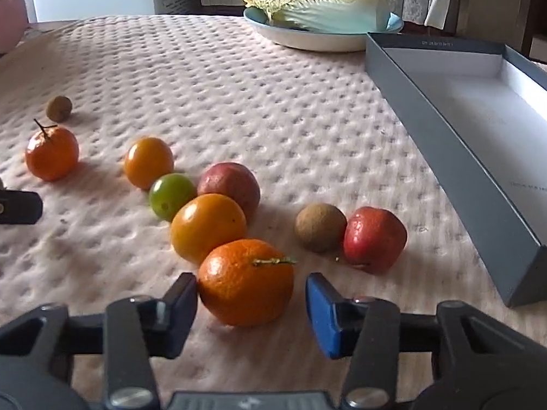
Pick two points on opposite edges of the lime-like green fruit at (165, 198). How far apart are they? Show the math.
True size ≈ 2.6 cm
Edges: (153, 211), (187, 177)
Apparent size = √((187 − 153)² + (211 − 177)²) = 48 px
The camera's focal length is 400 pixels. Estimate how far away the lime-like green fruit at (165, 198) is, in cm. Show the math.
Depth = focal length × true size ÷ apparent size = 400 × 2.6 ÷ 48 = 21.7 cm
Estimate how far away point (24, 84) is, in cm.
41.0
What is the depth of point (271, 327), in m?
0.17
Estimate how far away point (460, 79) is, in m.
0.38
